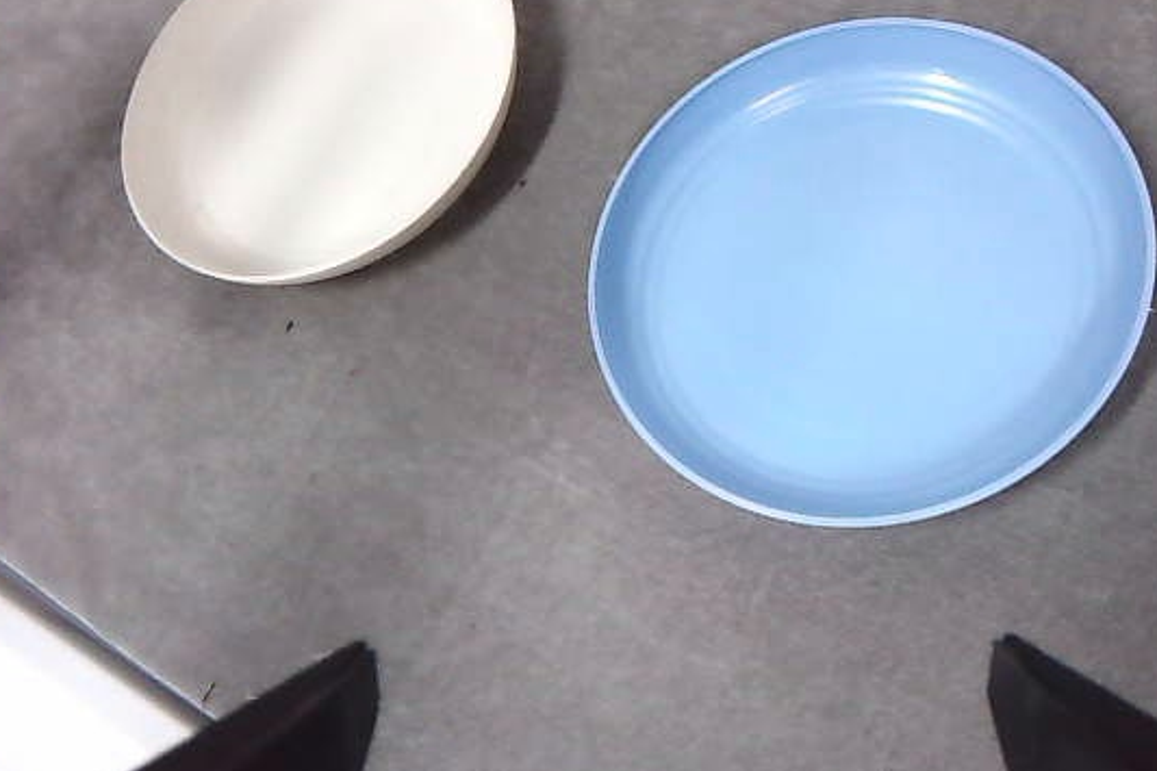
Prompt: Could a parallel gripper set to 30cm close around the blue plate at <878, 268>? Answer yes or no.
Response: Yes.

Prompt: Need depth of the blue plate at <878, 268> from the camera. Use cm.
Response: 37.0

